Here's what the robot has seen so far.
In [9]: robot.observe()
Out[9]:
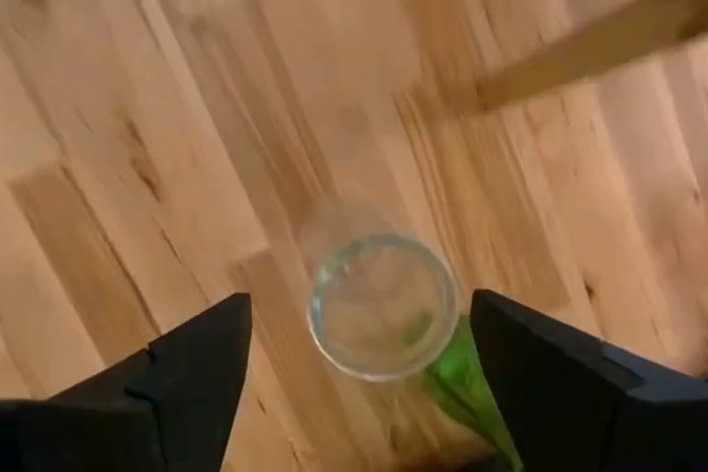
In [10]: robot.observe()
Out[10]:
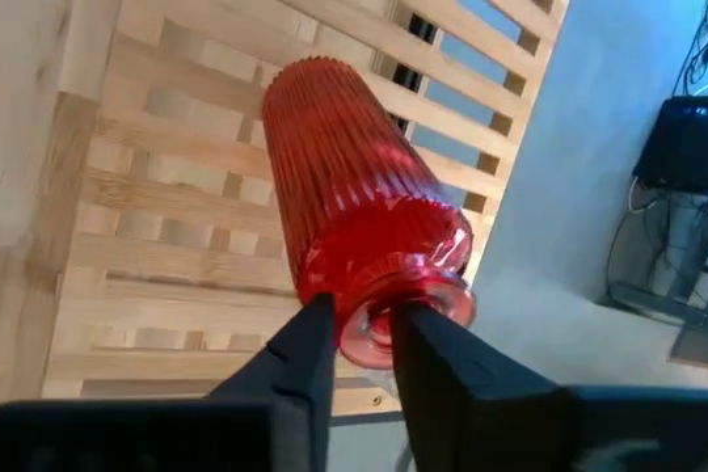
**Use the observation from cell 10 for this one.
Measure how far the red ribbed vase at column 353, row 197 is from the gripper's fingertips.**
Roughly 1.1 in

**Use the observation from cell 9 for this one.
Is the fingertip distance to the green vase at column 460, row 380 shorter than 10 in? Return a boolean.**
True

